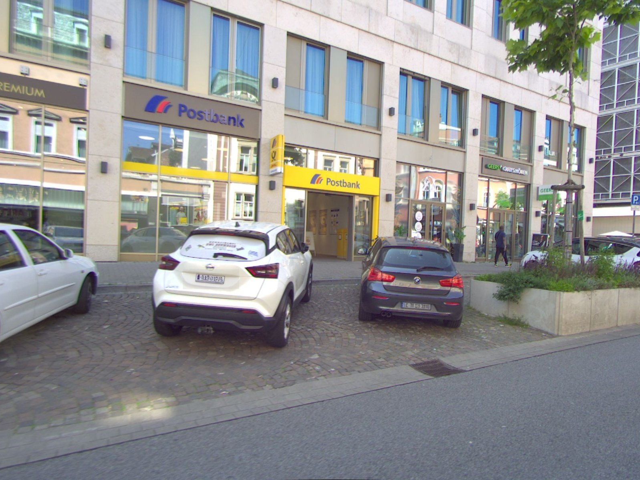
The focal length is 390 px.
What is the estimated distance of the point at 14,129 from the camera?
2949cm

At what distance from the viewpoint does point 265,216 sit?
13365mm

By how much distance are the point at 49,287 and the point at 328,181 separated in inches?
407

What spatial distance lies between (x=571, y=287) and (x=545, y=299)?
0.59 metres

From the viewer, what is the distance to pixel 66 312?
6230mm

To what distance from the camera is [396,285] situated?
615cm

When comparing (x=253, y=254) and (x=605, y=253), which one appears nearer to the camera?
(x=253, y=254)

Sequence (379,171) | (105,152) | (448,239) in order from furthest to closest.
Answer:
1. (448,239)
2. (379,171)
3. (105,152)

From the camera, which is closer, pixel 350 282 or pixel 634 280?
pixel 634 280

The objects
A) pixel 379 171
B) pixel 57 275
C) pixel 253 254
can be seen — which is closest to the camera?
pixel 253 254

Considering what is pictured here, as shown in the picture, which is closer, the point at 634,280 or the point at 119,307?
the point at 119,307

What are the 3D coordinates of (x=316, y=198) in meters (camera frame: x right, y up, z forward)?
(-0.18, 2.10, 20.61)

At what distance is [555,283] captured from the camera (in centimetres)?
677

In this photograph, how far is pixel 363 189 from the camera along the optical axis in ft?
49.9

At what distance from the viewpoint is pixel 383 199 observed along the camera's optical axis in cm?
1570

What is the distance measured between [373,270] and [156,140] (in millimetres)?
8647

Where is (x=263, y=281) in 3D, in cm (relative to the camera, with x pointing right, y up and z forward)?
(-70, -49, 488)

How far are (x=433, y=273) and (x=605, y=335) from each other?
3356mm

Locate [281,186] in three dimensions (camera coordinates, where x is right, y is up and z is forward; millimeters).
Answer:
(-1322, 1777, 13639)

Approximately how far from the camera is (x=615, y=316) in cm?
756

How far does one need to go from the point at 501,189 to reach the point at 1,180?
5483 cm

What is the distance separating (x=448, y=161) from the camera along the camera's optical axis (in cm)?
1752

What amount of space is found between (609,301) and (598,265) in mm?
700
